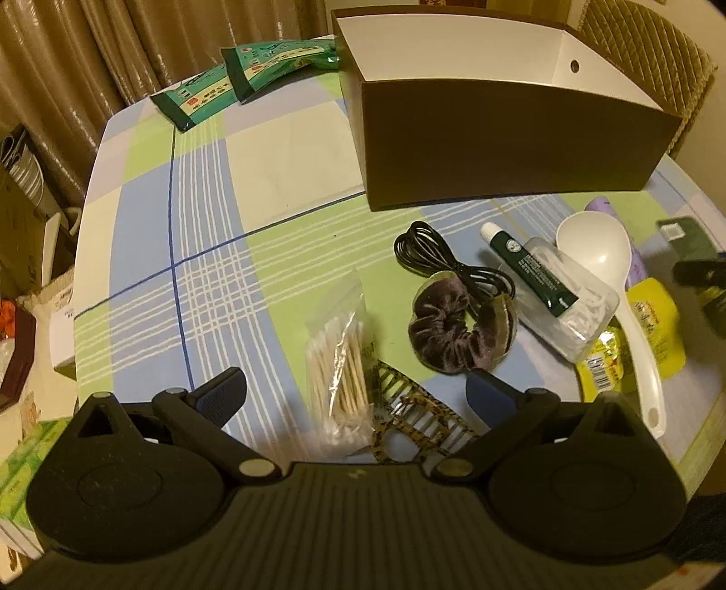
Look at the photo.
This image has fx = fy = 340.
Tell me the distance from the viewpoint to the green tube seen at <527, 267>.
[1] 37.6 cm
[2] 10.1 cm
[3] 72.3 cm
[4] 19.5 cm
[4] 19.5 cm
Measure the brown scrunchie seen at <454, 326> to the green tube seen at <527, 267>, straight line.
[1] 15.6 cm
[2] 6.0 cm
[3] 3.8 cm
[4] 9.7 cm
[2] 6.0 cm
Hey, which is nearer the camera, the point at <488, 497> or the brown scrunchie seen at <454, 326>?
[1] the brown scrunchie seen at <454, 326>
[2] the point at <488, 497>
[2] the point at <488, 497>
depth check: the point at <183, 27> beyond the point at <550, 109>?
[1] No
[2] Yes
[2] Yes
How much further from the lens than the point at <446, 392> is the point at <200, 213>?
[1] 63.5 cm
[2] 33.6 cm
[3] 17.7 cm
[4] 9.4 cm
[4] 9.4 cm
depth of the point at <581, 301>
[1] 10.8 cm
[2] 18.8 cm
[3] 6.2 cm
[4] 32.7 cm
[2] 18.8 cm
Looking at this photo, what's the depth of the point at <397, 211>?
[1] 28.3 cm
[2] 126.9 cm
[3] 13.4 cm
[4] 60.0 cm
[1] 28.3 cm
